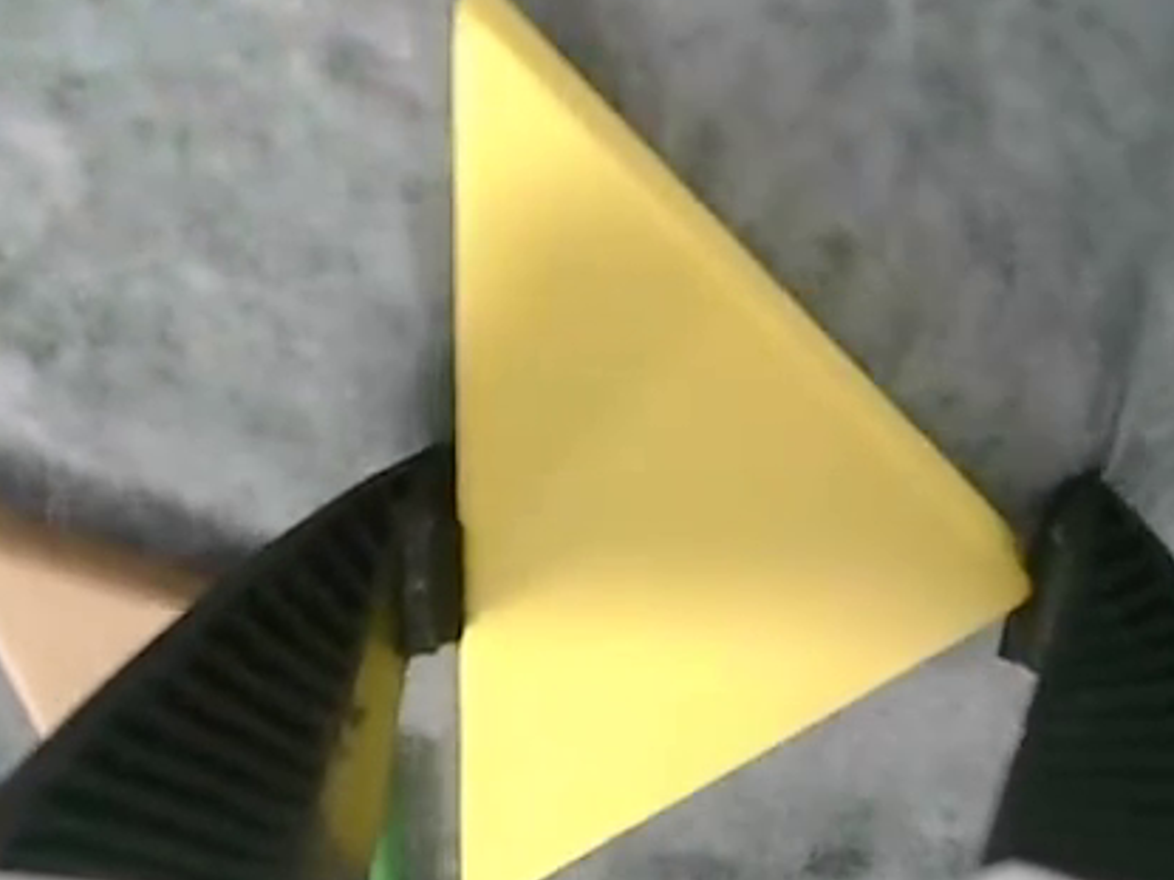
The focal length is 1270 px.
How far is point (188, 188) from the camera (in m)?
0.101
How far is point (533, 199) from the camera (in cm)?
9.6
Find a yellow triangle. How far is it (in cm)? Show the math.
Pixel: (717, 541)
Endpoints: (459, 450), (929, 444)
Span in pixels = sqrt((929 - 459)**2 + (450 - 444)**2) = 470 px
Physical span ~ 3.9 cm
Depth = focal length * physical span / span in pixels = 1270 * 3.9 / 470 = 10.5 cm
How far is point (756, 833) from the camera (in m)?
0.135
